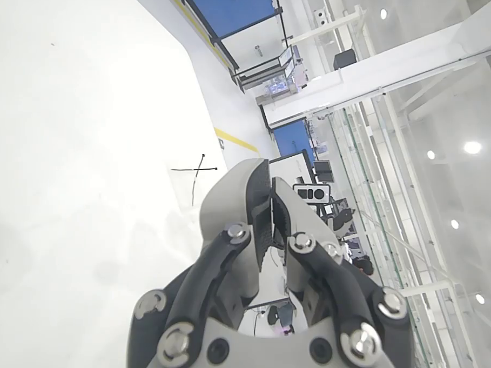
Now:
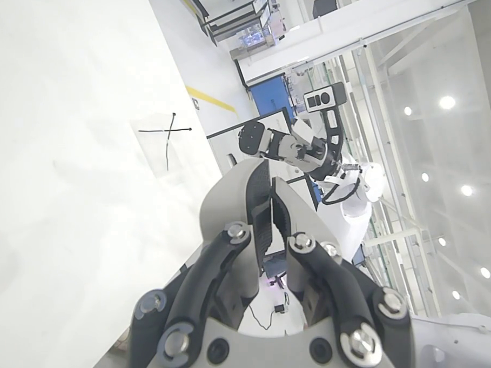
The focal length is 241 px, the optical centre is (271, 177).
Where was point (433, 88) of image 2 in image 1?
[457, 134]
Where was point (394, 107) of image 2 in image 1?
[416, 151]
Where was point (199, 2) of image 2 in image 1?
[231, 57]
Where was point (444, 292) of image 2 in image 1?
[487, 361]
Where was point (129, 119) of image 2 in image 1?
[164, 159]
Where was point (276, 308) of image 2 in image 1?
hidden
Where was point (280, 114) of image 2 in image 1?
[300, 155]
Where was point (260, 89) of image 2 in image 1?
[282, 132]
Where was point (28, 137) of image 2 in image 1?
[82, 172]
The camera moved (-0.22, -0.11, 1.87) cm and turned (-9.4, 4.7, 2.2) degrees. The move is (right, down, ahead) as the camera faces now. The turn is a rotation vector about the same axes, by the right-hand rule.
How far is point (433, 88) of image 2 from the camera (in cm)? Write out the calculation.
Match in image 1: (457, 134)
Lens distortion: small
With the camera's turn undone = (457, 134) rotated by (9.4, -4.7, -2.2) degrees = (432, 89)
Shift in x = 432 - 433 = -1 px, too small to triangulate
Depth by eye ~ 356.4 cm
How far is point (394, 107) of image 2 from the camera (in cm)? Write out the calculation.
Match in image 1: (416, 151)
Lens distortion: small
With the camera's turn undone = (416, 151) rotated by (9.4, -4.7, -2.2) degrees = (393, 107)
Shift in x = 393 - 394 = -1 px, too small to triangulate
Depth by eye ~ 449.1 cm
